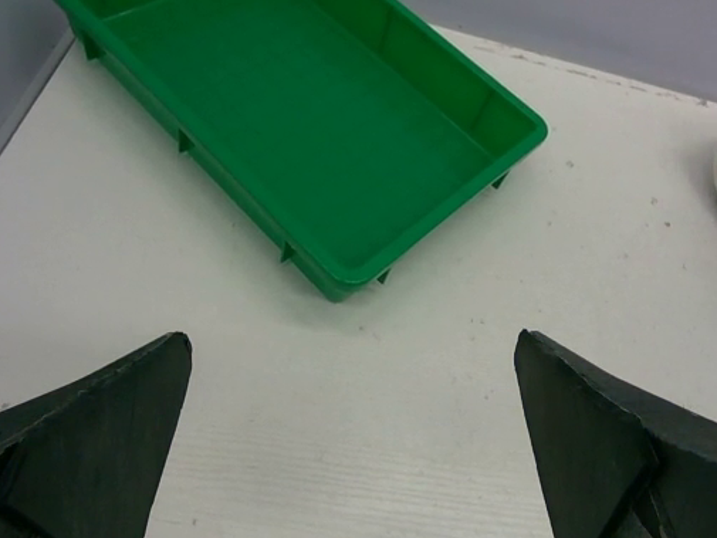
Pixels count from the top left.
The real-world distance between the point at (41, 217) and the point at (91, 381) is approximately 13.5 inches.
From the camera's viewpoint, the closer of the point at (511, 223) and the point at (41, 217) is the point at (41, 217).
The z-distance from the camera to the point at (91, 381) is 4.3 inches.
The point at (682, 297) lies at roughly 18.5 inches from the camera.
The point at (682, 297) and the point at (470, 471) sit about 10.2 inches from each other.
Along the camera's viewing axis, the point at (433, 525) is 13.6 inches out.
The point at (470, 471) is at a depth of 14.4 inches.
